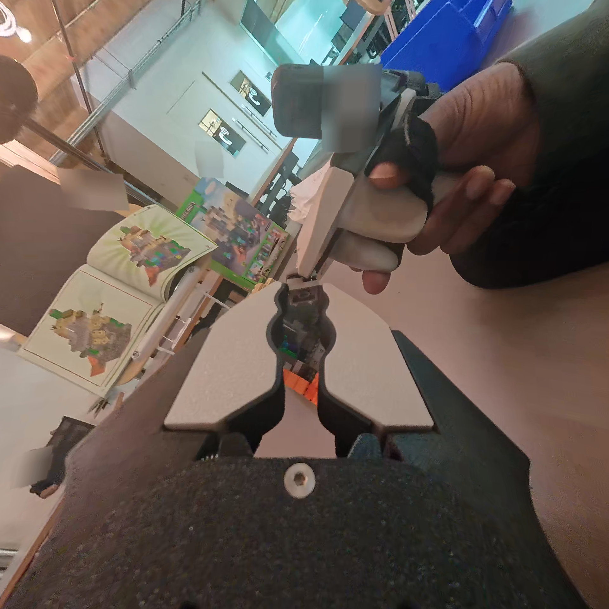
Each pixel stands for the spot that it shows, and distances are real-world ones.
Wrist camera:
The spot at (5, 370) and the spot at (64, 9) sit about 4.44 meters from each other.
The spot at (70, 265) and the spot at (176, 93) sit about 5.49 meters from each other.
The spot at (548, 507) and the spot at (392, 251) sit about 0.15 meters from each other.
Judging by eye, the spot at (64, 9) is 2.98 meters from the camera.
